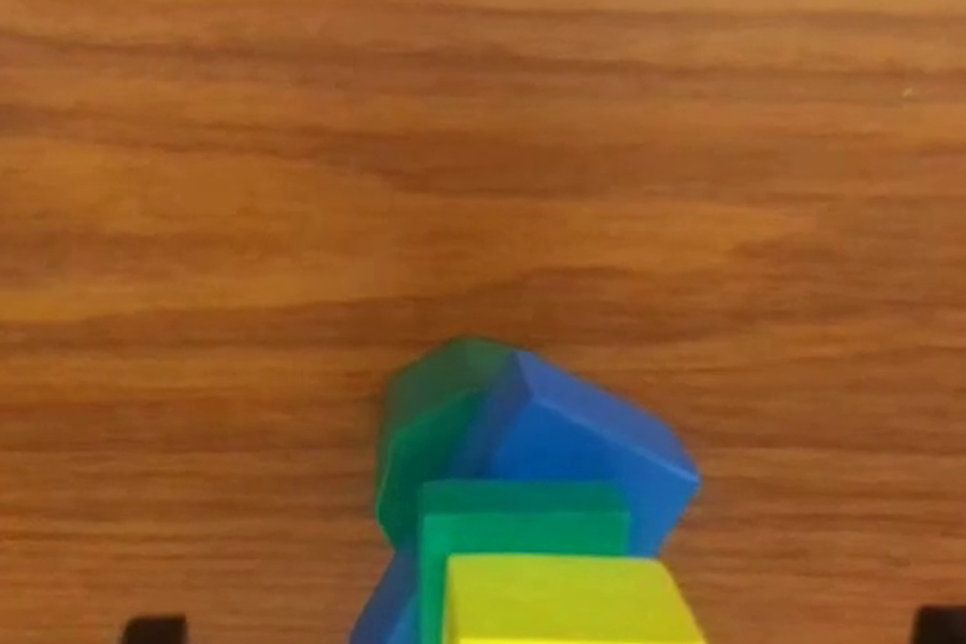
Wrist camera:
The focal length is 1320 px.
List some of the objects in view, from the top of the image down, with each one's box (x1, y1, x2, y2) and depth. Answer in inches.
1. green block: [375, 337, 514, 548], 9.2 in
2. blue block: [451, 350, 701, 557], 7.7 in

